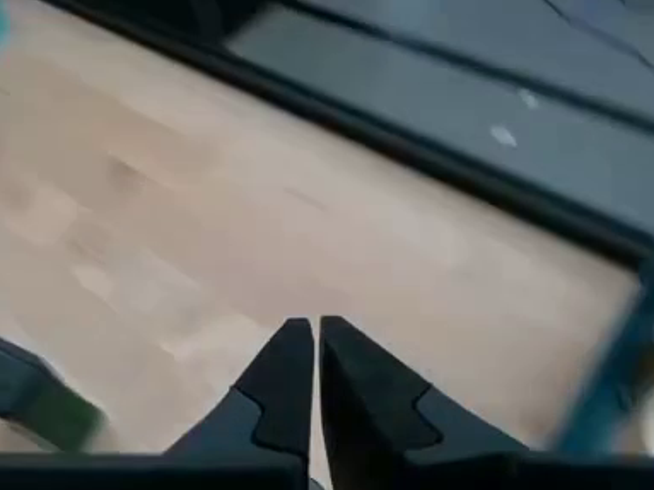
Input: Tell me if the surface at (540, 122) is beyond 0.7 m from the camera. True or false?
Output: True.
Input: Say how much deeper the surface at (550, 115) sits than the surface at (338, 350). I need it in meters.
Output: 1.485
Input: which is deeper the surface at (171, 297) or the surface at (444, 432)
Output: surface at (171, 297)
Input: depth from camera for the surface at (70, 284)
I need it in meters.
Output: 0.356
Input: Find the distance between the surface at (374, 125) and the camera. I need it in meters.
Output: 0.408
